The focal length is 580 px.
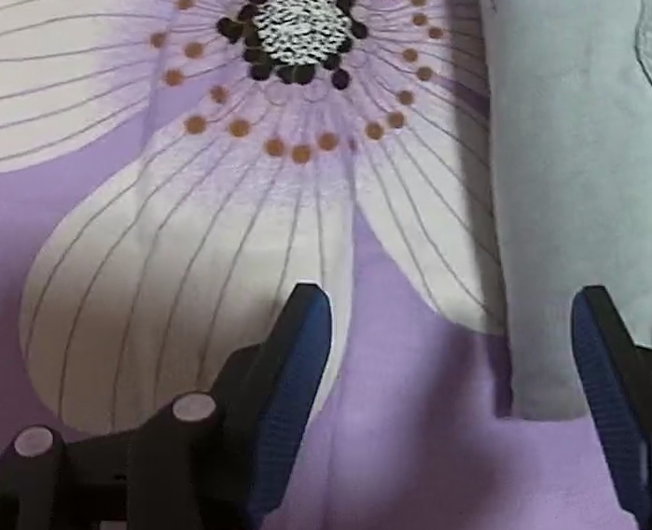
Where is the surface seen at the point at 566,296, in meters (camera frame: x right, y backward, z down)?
(0.060, -0.135, 0.009)

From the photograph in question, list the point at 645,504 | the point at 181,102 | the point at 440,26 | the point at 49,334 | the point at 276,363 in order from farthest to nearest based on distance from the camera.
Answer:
1. the point at 440,26
2. the point at 181,102
3. the point at 49,334
4. the point at 276,363
5. the point at 645,504

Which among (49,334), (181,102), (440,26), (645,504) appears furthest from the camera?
(440,26)

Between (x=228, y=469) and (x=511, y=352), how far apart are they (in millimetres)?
94

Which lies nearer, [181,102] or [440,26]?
[181,102]

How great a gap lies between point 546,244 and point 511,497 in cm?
7.0

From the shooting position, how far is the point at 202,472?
78 millimetres

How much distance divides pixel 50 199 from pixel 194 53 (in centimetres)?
5.8

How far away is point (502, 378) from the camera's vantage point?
0.497 feet

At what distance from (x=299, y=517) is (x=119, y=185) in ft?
0.293

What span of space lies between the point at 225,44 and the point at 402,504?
13.3 centimetres

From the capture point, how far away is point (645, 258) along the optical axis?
131 millimetres

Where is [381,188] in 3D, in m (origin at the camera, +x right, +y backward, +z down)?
(0.015, -0.157, -0.021)

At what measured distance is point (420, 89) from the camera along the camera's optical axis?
0.171 meters

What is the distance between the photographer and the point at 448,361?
0.149m

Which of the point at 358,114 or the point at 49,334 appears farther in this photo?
the point at 358,114

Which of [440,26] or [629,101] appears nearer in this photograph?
[629,101]

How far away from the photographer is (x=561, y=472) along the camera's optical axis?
0.148 meters

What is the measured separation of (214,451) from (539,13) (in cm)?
14.1

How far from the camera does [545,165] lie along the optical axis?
14.1 cm

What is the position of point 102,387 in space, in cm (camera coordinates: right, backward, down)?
(-5.2, -12.3, 2.9)

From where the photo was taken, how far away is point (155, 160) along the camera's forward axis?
141 millimetres

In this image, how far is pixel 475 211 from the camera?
0.538ft
